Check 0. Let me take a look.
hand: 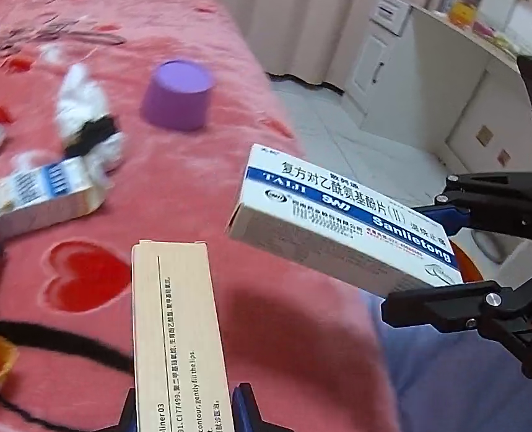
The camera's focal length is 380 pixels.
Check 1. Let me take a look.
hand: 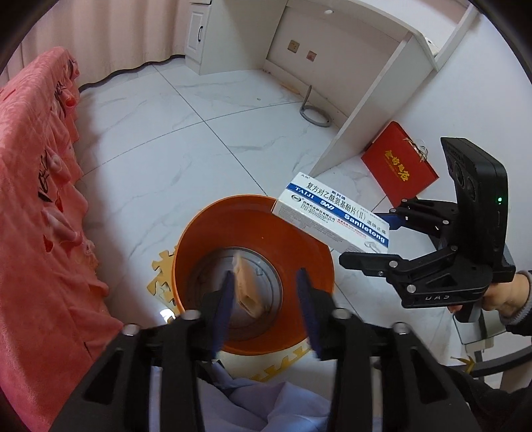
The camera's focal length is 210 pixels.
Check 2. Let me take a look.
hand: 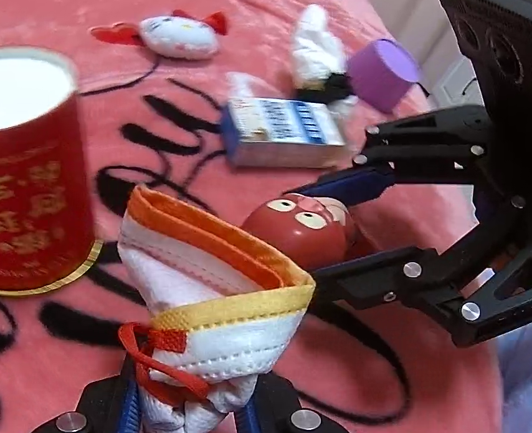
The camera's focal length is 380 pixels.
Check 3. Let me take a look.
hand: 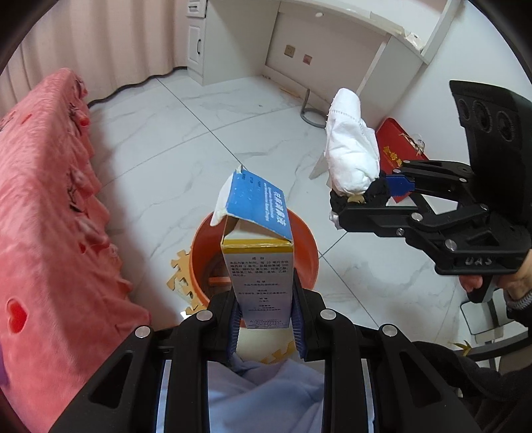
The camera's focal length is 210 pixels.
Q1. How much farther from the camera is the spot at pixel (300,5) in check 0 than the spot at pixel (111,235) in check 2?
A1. 159.4cm

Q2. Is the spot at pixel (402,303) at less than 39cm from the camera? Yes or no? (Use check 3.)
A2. no

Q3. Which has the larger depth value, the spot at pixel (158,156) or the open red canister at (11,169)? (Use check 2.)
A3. the spot at pixel (158,156)

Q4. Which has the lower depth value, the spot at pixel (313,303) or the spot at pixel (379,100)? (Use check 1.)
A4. the spot at pixel (313,303)

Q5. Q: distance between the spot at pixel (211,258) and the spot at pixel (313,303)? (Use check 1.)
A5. approximately 43.6cm

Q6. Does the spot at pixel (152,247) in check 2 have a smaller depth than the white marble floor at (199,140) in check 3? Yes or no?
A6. yes

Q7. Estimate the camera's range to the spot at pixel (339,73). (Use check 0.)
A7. approximately 205.1cm

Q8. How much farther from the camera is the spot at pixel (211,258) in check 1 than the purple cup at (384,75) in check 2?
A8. 17.1cm

